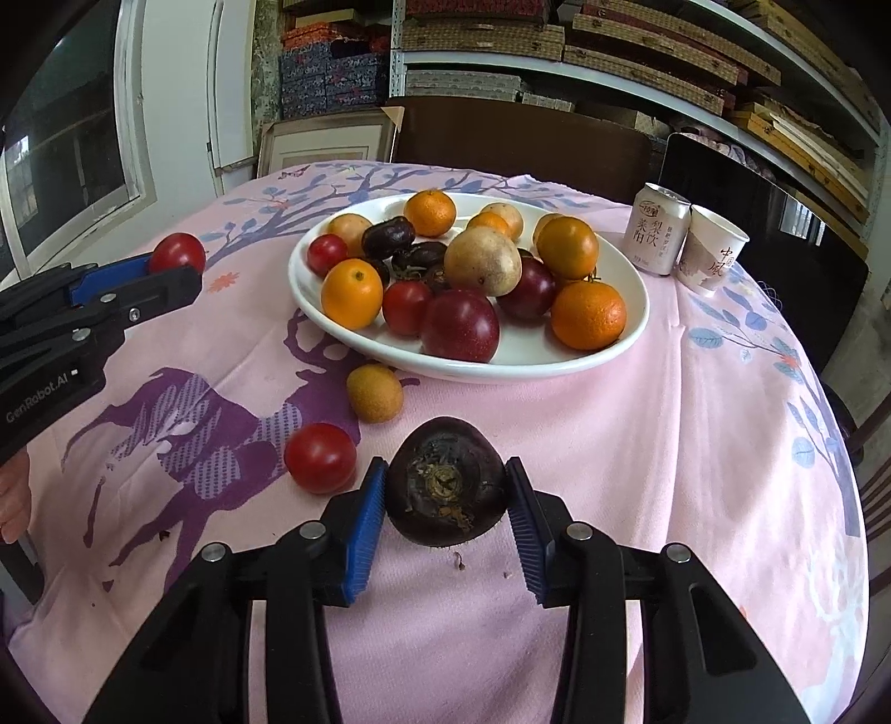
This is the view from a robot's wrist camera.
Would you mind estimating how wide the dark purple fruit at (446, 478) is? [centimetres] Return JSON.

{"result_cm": 4.2}

